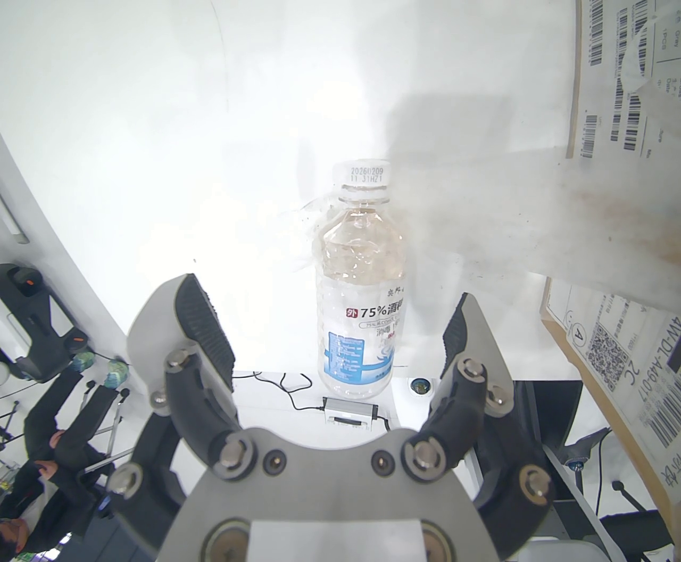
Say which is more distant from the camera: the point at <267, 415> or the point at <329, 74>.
The point at <267, 415> is the more distant one.
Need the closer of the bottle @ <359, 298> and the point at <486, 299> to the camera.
Going with the bottle @ <359, 298>.
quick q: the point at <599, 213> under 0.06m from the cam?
No.
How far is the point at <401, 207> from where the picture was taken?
0.18m, roughly.
